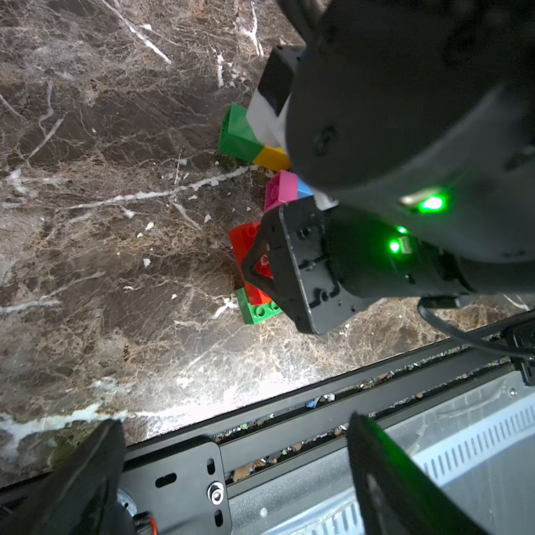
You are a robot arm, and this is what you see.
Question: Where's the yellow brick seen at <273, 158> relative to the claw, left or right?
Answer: right

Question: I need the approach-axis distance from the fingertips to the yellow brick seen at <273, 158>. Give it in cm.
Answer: approx. 25.2 cm

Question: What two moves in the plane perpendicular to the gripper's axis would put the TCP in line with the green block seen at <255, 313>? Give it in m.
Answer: right by 0.022 m / down by 0.073 m

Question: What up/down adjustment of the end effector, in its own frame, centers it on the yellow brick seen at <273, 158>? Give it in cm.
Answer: up by 3.6 cm

